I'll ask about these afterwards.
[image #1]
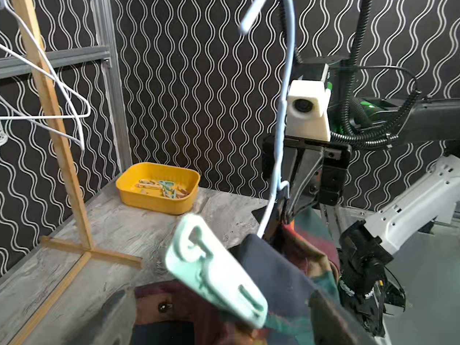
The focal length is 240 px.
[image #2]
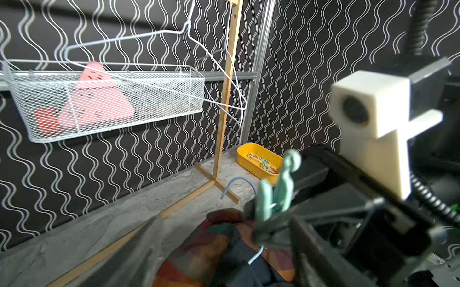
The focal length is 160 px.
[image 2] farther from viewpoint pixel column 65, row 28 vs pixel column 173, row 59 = Pixel column 173, row 59
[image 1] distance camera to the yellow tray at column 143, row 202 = 72.3 centimetres
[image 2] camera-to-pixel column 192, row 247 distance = 33.4 centimetres
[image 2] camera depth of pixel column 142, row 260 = 8.2 centimetres
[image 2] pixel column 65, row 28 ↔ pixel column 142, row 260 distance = 49.2 centimetres
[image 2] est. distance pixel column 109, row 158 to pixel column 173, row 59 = 36.5 centimetres
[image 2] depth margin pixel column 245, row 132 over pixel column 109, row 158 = 50.9 centimetres
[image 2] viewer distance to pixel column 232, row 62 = 45.8 centimetres
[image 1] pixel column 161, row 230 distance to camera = 67.4 centimetres
